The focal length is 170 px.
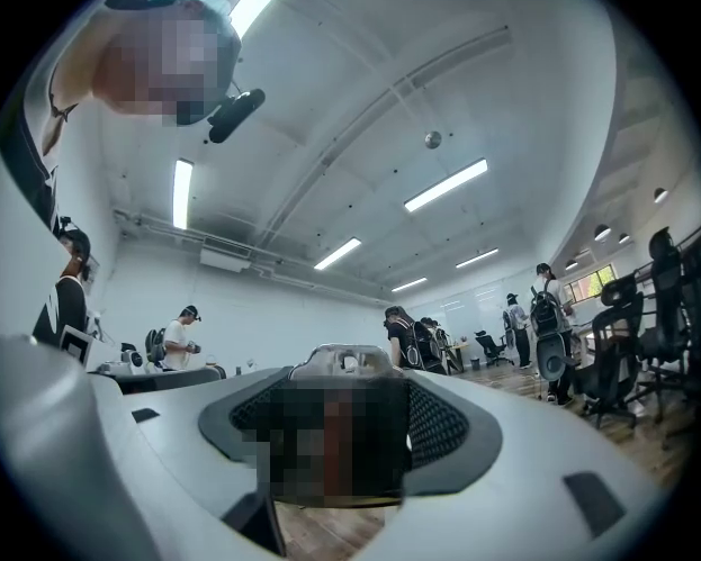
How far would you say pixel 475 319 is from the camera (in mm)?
4500

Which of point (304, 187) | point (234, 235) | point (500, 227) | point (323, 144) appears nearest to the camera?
point (323, 144)

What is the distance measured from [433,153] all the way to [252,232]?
3.56m

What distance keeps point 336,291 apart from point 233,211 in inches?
123.92

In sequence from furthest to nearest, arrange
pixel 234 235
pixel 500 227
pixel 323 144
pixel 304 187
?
pixel 500 227 > pixel 234 235 > pixel 304 187 > pixel 323 144

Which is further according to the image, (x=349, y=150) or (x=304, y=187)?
(x=304, y=187)

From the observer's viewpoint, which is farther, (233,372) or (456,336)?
(456,336)

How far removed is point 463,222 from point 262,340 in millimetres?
5548

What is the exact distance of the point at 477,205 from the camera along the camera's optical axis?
3.23 m

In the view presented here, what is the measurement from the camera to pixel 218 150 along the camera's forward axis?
1.55 m

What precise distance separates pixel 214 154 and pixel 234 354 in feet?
11.33

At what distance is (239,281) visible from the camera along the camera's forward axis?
3379 mm

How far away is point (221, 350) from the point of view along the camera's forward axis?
106.00 inches

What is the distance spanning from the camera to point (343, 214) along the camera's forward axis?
3283 millimetres

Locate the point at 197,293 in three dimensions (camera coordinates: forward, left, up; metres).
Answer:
(2.670, 3.024, -0.254)

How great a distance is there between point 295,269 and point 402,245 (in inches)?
116.51

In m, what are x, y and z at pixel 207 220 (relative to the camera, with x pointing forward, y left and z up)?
(2.538, 2.680, 1.138)

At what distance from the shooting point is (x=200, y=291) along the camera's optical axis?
8.963ft

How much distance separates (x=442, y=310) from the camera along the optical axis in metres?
5.30

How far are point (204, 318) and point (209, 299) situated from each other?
403mm

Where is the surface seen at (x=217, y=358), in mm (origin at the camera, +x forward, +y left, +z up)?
(2590, 2555, -1490)

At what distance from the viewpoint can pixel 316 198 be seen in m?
2.81
